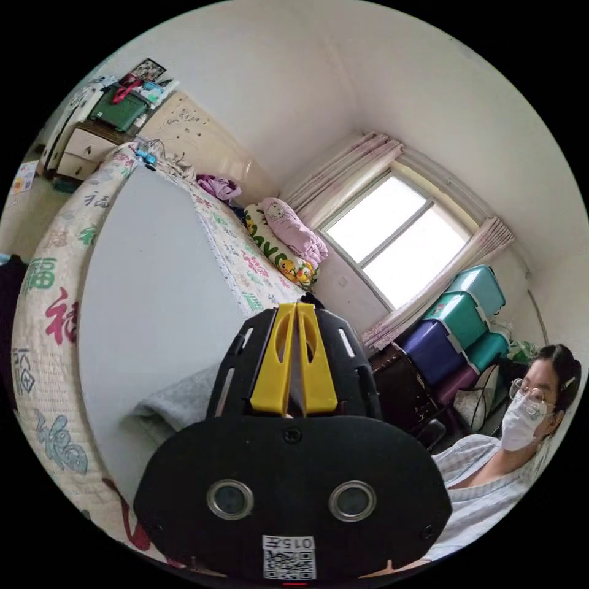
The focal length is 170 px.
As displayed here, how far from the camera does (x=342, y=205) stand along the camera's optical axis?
2.149 meters

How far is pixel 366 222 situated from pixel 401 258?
68.2 centimetres

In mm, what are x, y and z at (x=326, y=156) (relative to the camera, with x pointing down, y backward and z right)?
(-2107, -1993, 424)

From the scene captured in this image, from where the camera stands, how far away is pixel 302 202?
6.848ft

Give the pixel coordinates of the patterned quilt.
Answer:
(43,319)

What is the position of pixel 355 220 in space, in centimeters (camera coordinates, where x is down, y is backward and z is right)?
(-108.8, -215.6, 80.5)

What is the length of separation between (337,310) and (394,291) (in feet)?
2.389

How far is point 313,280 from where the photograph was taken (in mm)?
1967

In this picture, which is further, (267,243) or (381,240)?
(381,240)

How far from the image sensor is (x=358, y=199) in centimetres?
210.4

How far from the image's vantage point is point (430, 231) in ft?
5.550

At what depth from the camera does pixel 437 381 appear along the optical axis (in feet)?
3.080

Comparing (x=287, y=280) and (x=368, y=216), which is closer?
(x=287, y=280)

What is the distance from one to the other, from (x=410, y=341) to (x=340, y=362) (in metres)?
1.508

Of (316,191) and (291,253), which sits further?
(316,191)

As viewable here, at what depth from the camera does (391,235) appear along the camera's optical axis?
6.208ft

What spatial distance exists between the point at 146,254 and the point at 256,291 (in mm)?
497

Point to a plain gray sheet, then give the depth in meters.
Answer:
[153,276], 0.328 meters

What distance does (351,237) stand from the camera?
2162 mm
